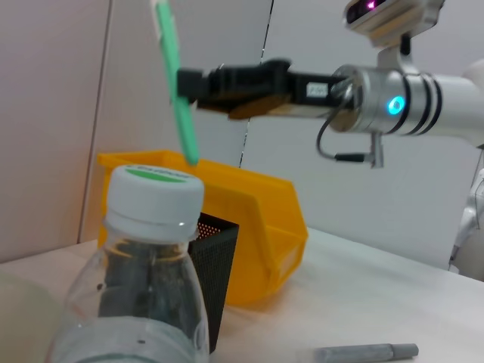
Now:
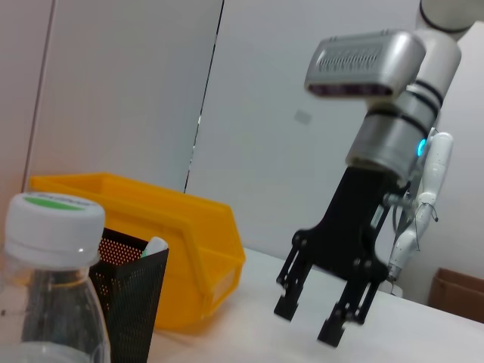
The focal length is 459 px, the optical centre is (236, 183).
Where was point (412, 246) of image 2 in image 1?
[471, 224]
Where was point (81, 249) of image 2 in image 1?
[181, 223]
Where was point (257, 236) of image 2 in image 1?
[314, 213]
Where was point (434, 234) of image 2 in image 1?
out of view
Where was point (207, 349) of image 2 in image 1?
[274, 325]
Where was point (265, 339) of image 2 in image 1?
[331, 317]
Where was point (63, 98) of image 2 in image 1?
[124, 76]
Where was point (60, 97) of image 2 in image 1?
[122, 74]
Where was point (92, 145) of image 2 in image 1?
[152, 122]
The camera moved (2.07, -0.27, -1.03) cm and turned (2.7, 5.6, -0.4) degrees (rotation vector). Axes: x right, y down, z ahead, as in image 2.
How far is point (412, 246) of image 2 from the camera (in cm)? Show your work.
Match in image 1: (471, 224)
Lens distortion: small
With the camera's turn undone = (471, 224) rotated by (-2.7, -5.6, 0.4) degrees = (418, 245)
Disparity in x = 418 - 412 = 6 px, too small to triangulate
Depth by eye: about 204.8 cm
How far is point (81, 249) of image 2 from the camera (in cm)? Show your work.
Match in image 1: (181, 223)
Lens distortion: small
With the camera's turn undone = (181, 223) rotated by (-2.7, -5.6, 0.4) degrees = (134, 245)
Disparity in x = 134 - 81 = 53 px
Pixels from centre = 134 - 236 = -102 px
Depth = (focal length * move right - pixels from centre * move ahead) / disparity = (459 * 2.07 - (-102) * (-1.03)) / 53 = (950.13 - 105.06) / 53 = 845.07 / 53 = 15.9 cm
